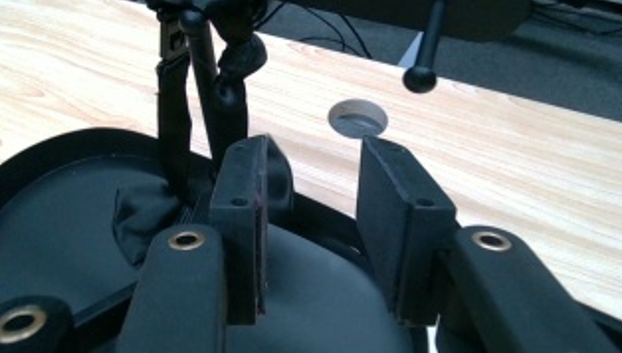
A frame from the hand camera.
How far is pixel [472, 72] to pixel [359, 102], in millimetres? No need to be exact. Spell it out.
One thousand two hundred twenty-three millimetres.
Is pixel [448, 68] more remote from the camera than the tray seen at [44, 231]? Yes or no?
Yes.
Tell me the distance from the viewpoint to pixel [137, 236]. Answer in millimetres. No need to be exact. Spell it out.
Two hundred seventy-nine millimetres.
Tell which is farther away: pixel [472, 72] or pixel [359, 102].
Pixel [472, 72].
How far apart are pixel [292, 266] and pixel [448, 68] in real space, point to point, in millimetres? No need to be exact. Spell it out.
One thousand three hundred fifty-five millimetres.
